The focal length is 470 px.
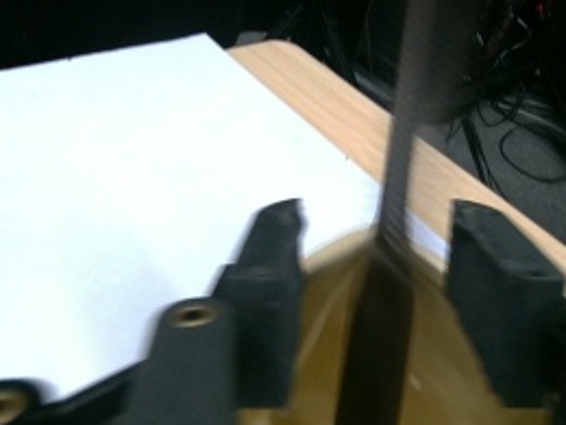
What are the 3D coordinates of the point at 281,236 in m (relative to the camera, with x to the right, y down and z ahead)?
(0.000, 0.004, 0.090)

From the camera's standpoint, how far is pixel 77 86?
367 mm

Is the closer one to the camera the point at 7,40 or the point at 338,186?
the point at 338,186

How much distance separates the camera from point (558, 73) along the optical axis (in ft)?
4.747

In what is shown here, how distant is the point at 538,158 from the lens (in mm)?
1490

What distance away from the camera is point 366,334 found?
94mm

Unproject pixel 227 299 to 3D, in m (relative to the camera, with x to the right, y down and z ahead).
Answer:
(-0.008, 0.014, 0.076)

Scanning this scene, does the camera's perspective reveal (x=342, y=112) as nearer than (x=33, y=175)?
No

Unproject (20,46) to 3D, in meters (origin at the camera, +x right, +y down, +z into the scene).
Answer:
(-0.461, -0.294, 0.891)

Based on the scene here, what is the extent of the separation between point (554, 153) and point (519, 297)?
1.709m

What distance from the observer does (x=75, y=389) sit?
21.2 cm

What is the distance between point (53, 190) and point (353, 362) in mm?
249

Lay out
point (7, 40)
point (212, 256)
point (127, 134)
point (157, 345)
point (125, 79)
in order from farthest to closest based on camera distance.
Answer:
point (7, 40)
point (125, 79)
point (127, 134)
point (212, 256)
point (157, 345)

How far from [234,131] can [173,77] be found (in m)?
0.082

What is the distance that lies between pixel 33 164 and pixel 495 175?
1.378m

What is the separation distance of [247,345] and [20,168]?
0.275 meters

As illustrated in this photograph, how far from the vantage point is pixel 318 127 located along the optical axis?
373 millimetres

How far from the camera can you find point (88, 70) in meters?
0.383

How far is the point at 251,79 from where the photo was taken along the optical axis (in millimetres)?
403

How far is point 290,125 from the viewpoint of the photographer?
36.4 cm

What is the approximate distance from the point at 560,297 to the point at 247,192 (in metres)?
0.248

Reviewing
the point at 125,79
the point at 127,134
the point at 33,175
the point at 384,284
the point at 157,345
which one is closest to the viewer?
the point at 157,345

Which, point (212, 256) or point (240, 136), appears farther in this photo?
point (240, 136)
